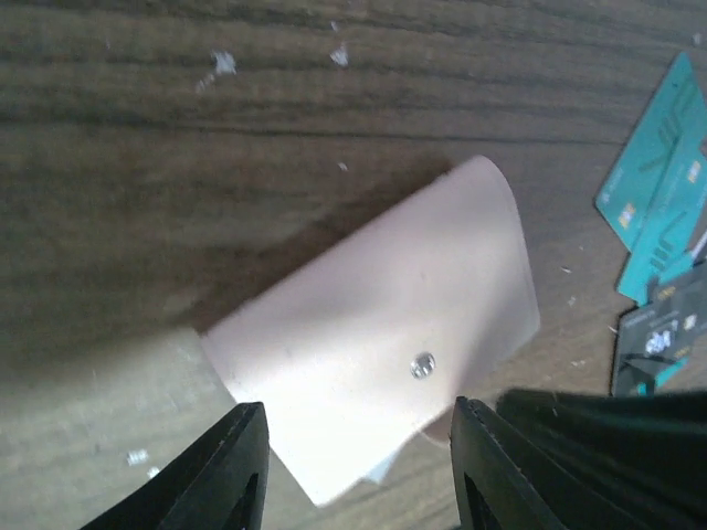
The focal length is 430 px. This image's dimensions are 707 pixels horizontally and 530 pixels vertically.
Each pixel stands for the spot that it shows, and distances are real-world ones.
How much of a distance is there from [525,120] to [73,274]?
0.513 ft

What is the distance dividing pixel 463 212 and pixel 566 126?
7.8 centimetres

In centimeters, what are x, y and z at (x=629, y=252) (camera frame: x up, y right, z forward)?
(0.9, 14.0, 22.2)

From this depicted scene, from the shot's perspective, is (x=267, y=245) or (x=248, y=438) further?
(x=267, y=245)

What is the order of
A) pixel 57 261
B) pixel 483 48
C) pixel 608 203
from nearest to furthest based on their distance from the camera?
1. pixel 57 261
2. pixel 483 48
3. pixel 608 203

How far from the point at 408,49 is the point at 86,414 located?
13.8 centimetres

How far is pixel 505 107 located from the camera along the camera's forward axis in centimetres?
15.7

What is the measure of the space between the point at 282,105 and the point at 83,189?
54 mm

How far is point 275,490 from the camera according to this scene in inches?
5.85

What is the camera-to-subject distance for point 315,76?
0.12m

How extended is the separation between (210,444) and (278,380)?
0.05 metres

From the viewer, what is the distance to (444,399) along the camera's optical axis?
0.15 meters

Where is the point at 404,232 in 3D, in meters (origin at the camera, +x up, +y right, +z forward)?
(0.011, 0.014, 0.128)

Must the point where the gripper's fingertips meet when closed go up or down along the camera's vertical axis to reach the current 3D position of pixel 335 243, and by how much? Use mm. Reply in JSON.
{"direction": "up", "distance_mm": 43}

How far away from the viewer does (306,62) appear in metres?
0.12

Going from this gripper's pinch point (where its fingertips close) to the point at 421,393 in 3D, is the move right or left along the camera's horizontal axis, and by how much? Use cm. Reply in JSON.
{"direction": "right", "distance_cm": 2.1}

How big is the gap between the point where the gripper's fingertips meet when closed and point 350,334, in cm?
3.4

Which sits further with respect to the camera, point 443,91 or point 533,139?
point 533,139

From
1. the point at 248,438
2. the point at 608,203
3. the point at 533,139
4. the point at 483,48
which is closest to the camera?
the point at 248,438

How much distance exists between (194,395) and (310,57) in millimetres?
102

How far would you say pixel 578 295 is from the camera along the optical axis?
0.21 m

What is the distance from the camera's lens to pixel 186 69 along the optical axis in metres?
0.10

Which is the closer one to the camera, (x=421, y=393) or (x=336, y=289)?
(x=336, y=289)

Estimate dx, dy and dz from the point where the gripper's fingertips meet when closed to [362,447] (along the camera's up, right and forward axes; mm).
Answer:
(-23, 1, 43)

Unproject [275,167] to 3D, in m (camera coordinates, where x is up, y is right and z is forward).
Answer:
(0.028, -0.023, 0.121)

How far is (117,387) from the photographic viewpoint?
0.376 ft

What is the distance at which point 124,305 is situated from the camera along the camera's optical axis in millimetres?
111
